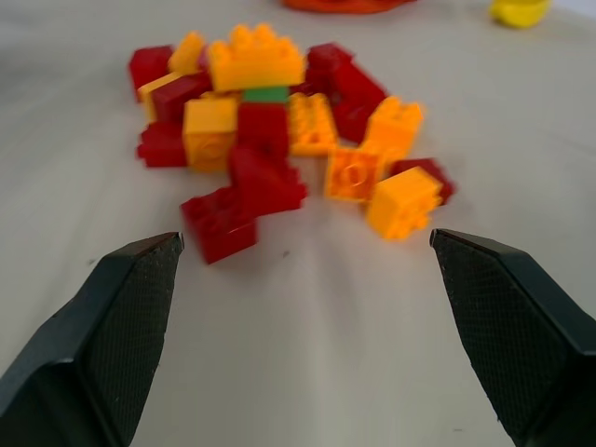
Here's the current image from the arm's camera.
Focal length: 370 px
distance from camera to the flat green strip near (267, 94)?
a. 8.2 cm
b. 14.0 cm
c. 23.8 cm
c
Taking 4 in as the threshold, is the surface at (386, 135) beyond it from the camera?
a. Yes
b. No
a
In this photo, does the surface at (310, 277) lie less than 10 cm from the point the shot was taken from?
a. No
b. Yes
a
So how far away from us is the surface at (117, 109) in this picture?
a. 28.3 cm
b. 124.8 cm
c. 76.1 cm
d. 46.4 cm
a
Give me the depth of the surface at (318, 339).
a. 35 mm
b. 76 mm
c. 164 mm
c
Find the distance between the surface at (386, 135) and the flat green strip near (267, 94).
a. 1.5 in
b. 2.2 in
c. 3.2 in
c
